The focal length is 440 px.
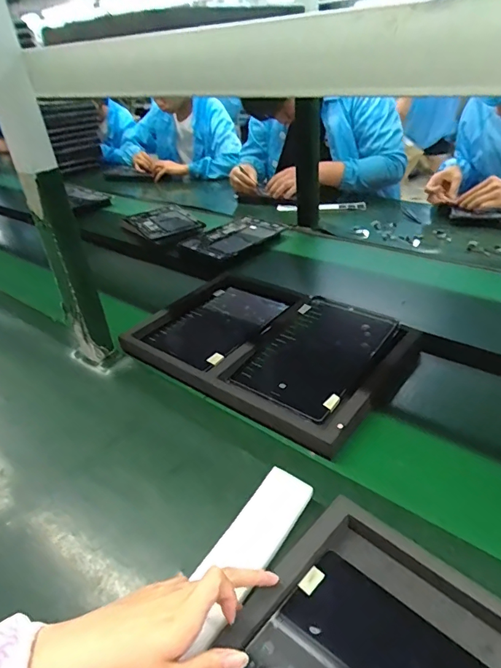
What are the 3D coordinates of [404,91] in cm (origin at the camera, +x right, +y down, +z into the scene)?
(11.4, -18.0, 32.6)

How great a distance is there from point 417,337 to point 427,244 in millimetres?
428

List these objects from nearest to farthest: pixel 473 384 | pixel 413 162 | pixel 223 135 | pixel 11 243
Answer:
pixel 473 384 → pixel 11 243 → pixel 223 135 → pixel 413 162

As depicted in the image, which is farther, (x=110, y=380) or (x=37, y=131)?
(x=110, y=380)

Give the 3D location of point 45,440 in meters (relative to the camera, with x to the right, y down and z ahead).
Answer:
(-0.268, 0.139, 0.574)

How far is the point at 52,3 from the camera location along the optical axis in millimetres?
1408

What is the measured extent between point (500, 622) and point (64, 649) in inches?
13.69

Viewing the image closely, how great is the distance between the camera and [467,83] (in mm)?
308

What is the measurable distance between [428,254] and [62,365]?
826 millimetres

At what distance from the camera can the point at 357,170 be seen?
1341 mm

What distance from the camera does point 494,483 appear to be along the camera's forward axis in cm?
49.7

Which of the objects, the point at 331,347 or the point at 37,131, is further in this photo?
the point at 331,347

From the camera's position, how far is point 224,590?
341 mm

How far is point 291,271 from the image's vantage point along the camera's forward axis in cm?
101.4

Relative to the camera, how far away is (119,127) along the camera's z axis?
4.937 feet

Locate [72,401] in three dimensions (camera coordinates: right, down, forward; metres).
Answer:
(-0.251, 0.095, 0.617)

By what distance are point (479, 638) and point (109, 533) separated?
14.51 inches

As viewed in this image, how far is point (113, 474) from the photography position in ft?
1.793

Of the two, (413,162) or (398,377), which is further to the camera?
(413,162)

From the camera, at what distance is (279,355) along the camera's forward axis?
71.5 centimetres

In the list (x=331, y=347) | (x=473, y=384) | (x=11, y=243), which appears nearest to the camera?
(x=473, y=384)

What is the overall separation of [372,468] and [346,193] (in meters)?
1.048

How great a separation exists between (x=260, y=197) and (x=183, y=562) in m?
1.085
